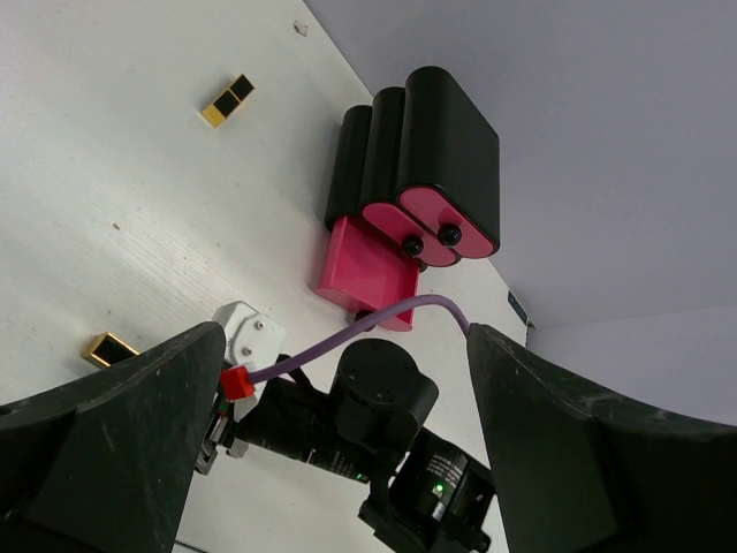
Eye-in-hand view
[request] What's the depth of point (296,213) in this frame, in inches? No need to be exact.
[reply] 23 in
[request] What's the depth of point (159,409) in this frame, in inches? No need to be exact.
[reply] 4 in
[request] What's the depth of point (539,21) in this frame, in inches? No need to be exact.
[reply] 24 in
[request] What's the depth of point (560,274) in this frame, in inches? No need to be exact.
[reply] 39 in
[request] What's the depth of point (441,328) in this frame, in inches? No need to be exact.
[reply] 32 in
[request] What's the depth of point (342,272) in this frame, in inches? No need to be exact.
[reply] 24 in
